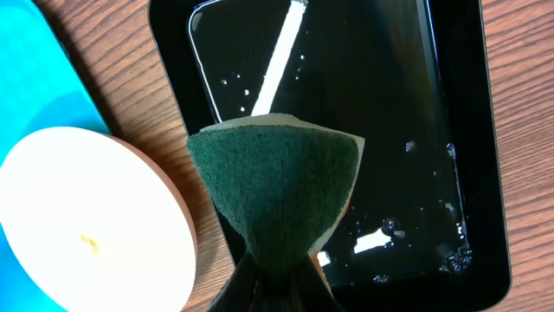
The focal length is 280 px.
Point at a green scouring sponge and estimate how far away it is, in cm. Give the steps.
Pixel: (278, 163)
Opposite edges: (225, 216), (346, 134)
Span in pixels = √((346 − 225)² + (216 − 134)²) = 146 px
Actual span ≈ 4.0 cm
Depth = focal length × actual span / span in pixels = 280 × 4.0 / 146 = 7.7 cm
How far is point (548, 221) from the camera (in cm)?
21.7
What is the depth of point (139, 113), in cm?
23.3
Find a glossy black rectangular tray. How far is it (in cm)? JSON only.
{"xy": [428, 195], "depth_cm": 22.0}
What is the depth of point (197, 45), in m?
0.211
